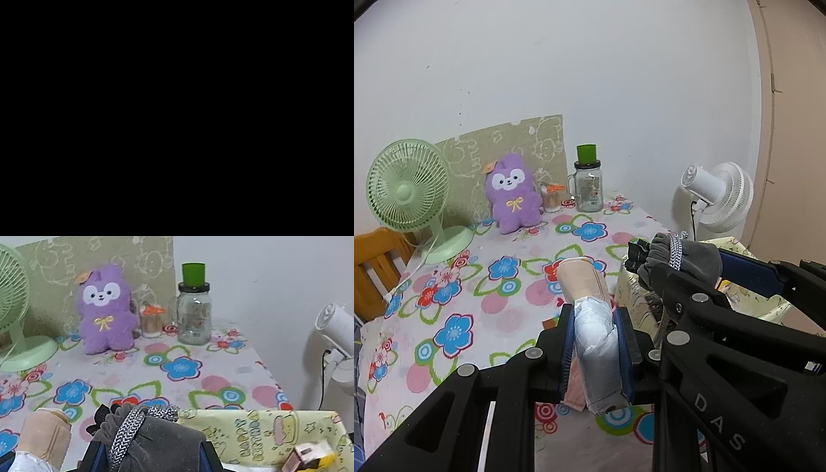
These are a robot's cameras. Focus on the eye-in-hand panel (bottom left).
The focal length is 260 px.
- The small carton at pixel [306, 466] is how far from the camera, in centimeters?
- About 21.8 cm.
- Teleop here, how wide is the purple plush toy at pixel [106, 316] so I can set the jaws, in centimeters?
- About 12.0 cm.
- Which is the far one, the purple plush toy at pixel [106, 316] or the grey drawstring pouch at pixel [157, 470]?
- The purple plush toy.
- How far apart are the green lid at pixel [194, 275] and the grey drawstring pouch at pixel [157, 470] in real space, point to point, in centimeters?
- About 50.2 cm.
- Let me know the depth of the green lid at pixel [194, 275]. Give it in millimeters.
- About 525 mm.
